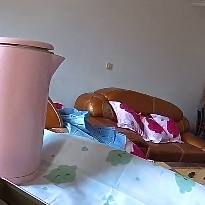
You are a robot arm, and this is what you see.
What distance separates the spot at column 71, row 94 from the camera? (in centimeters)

About 281.9 centimeters from the camera.

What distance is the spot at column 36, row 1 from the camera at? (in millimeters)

The depth is 2371 millimeters.

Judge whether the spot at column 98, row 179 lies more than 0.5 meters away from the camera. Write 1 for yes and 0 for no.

0

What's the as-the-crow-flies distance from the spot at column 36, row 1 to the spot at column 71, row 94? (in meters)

About 1.198 meters apart.

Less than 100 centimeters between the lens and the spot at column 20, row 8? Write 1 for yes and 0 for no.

0

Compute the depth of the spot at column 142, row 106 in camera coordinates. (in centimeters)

I'd say 310.8 centimeters.

